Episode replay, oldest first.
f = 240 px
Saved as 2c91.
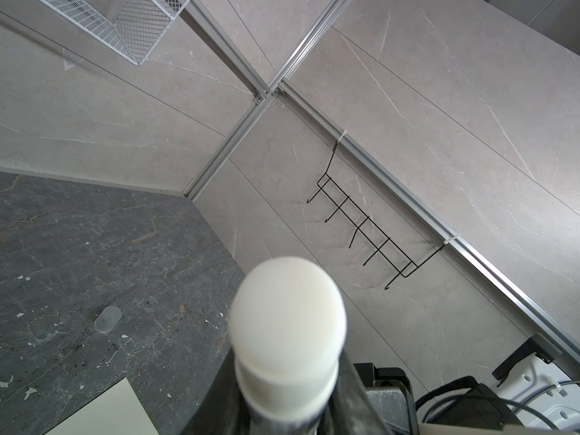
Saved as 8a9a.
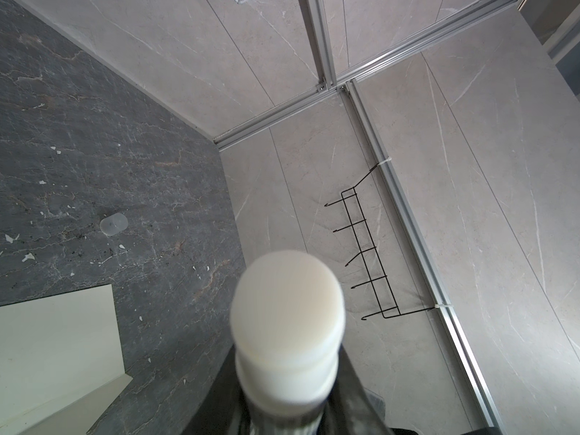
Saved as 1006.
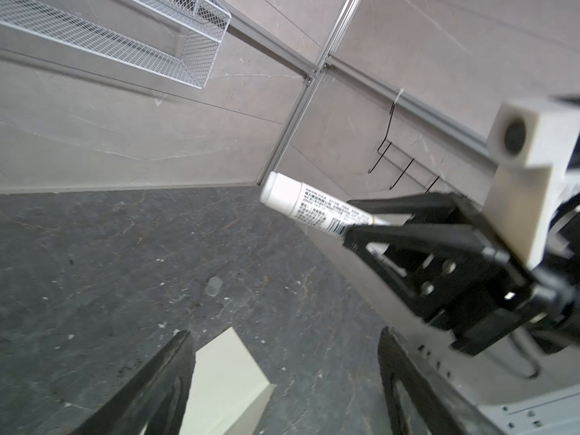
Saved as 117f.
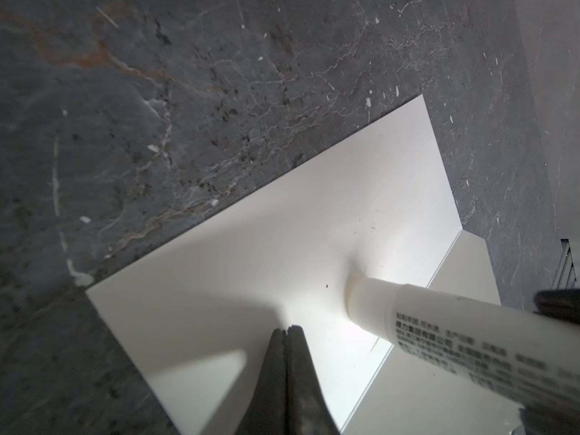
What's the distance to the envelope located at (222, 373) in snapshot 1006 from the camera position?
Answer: 39 centimeters.
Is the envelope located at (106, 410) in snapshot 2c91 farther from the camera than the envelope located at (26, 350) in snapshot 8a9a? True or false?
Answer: True.
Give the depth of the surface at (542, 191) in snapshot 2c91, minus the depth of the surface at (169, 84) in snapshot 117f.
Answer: 47 centimeters.
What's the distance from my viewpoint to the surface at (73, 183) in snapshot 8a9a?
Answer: 33 centimeters.
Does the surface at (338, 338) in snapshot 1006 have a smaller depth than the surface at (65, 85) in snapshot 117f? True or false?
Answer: False.
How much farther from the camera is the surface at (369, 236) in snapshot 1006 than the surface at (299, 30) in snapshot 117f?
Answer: 4 centimeters.
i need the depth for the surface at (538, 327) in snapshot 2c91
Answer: 54 centimeters.
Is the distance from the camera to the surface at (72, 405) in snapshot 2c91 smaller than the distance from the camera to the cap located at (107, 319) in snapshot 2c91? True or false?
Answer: True.
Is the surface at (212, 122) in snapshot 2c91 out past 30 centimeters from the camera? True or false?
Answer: True.
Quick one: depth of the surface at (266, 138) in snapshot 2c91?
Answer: 79 centimeters.
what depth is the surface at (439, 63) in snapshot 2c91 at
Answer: 63 centimeters.
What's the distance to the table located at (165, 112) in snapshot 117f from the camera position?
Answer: 8 centimeters.
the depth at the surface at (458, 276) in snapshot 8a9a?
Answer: 62 centimeters.
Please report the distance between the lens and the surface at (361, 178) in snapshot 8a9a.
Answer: 72 centimeters.
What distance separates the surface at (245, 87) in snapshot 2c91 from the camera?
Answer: 71 centimeters.
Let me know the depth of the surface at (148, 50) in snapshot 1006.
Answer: 42 centimeters.
